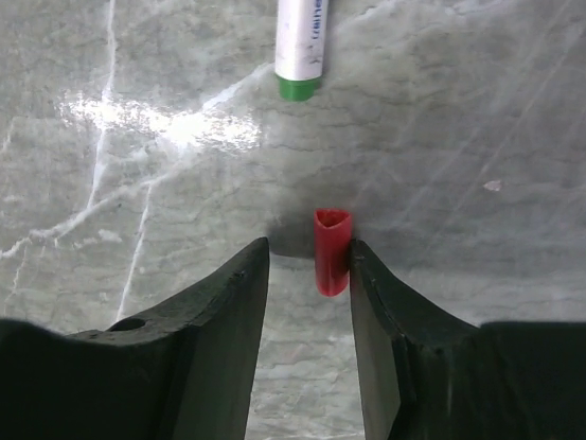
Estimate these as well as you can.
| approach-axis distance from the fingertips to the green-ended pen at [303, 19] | 2.1 cm |
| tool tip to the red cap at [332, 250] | 1.0 cm |
